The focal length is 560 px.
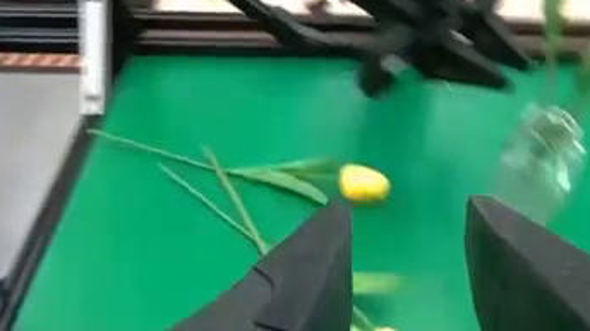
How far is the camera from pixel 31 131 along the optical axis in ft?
5.623

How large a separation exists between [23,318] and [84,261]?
0.065 metres

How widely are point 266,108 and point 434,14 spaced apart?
0.252 metres

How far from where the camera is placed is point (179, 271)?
0.524 m

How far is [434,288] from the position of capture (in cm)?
49.4

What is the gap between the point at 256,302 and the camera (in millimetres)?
66

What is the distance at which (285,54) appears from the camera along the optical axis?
70.5cm

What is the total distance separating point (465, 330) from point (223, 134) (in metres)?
0.325

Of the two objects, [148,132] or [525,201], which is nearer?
[525,201]

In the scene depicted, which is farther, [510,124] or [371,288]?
[510,124]

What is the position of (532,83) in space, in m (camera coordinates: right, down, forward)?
(0.290, -0.100, 0.648)

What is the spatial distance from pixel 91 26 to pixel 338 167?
0.326 m

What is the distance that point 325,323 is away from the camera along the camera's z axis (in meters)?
0.070

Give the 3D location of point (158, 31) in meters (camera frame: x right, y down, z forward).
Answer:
(-0.175, -0.175, 0.735)

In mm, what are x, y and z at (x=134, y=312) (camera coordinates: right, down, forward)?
(-136, 126, 503)

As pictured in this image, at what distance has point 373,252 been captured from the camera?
0.521 metres

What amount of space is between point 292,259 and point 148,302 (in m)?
0.461

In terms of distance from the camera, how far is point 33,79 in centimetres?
185.6

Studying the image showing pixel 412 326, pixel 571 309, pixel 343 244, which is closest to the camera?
pixel 571 309

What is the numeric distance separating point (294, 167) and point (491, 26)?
0.798 ft

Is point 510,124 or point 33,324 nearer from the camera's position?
point 33,324

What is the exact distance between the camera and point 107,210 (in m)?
0.574

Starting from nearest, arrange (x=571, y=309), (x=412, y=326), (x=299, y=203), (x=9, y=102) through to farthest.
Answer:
(x=571, y=309) < (x=412, y=326) < (x=299, y=203) < (x=9, y=102)
